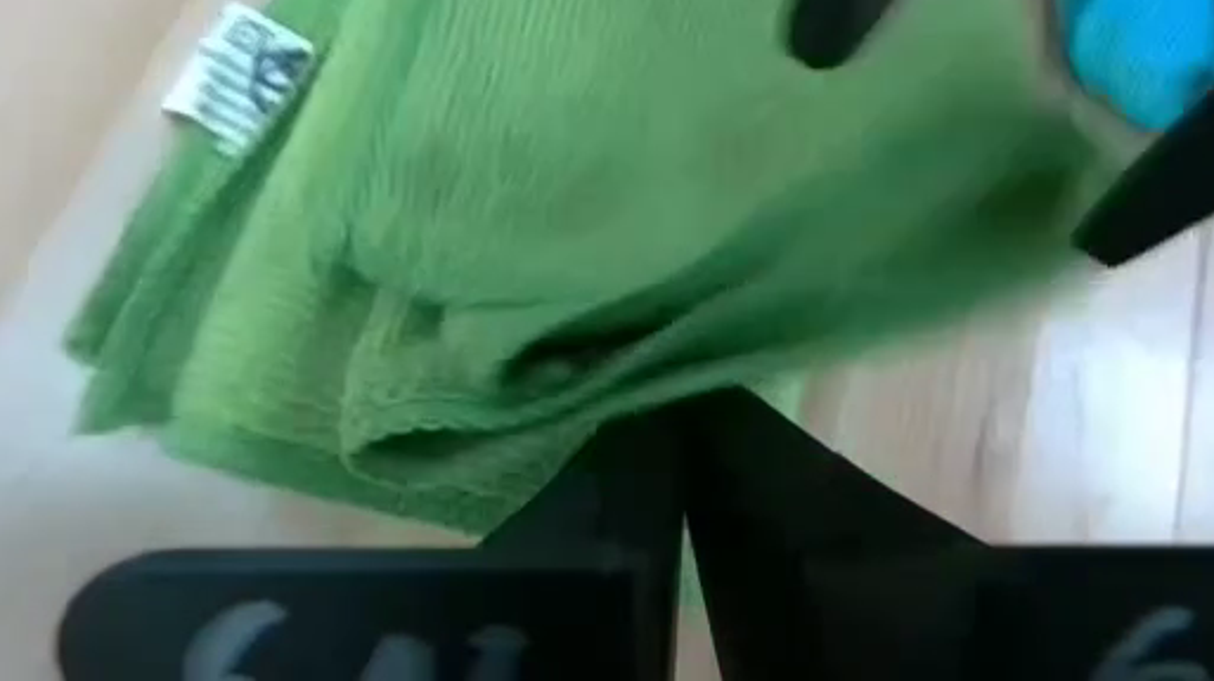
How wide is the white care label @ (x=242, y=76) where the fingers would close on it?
16 mm
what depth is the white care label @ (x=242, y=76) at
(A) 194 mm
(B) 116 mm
(B)
